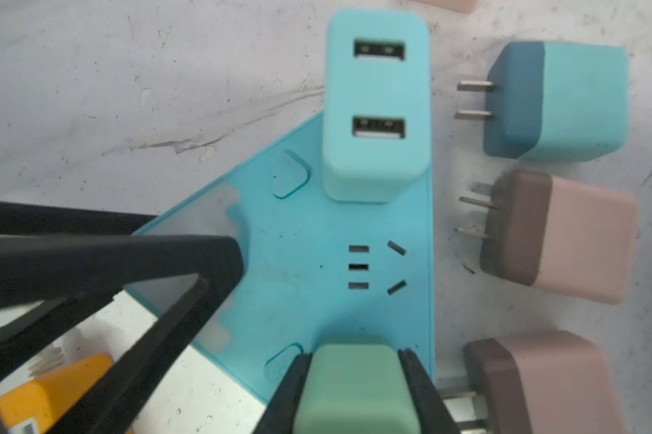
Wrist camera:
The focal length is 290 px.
Euclidean distance to the gripper's fingertips: which is larger, that of the teal plug at 374,103 or that of the blue power strip? Name the object. the teal plug
Should the teal plug at 374,103 go down or up in the frame in order to reach the green plug at 355,402? down
If the blue power strip stays put, does the green plug at 355,402 need a nudge closer to the camera or farther from the camera to meet it? farther
